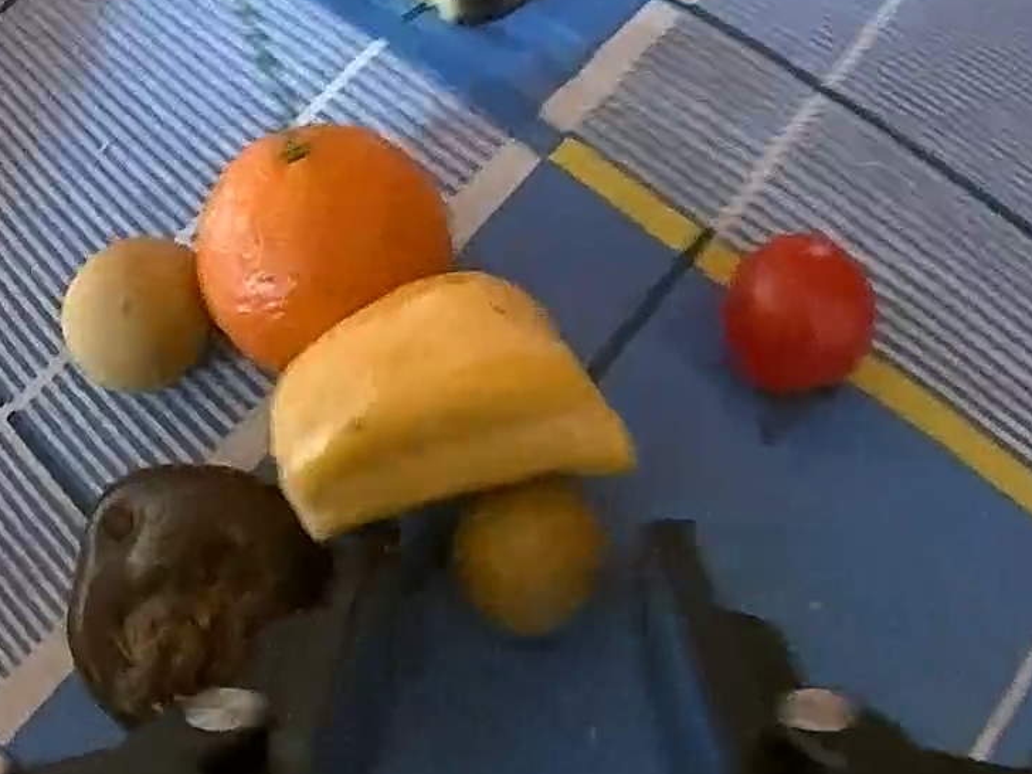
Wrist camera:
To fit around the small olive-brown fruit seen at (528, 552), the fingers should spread 2.2 centimetres.
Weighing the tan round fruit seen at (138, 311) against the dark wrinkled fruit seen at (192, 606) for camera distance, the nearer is the dark wrinkled fruit.
